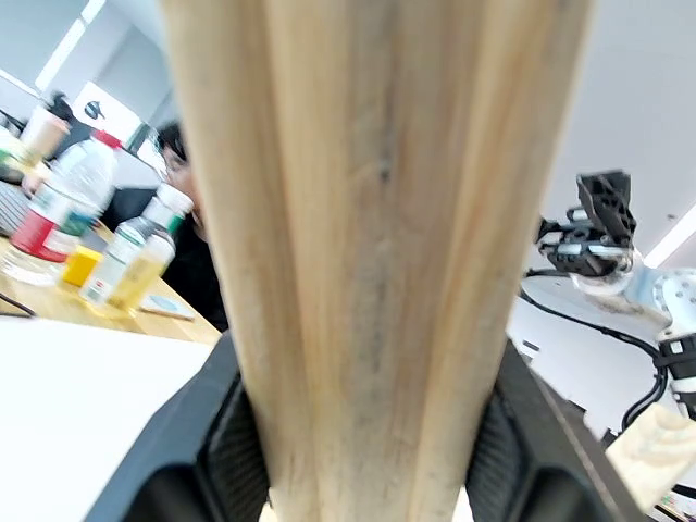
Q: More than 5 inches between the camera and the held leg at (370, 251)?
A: no
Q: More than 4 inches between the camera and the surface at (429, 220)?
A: no
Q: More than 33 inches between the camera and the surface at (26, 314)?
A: no
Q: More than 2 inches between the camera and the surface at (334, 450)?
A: yes
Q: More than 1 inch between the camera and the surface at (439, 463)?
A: yes
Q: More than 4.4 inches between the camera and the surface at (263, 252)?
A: no
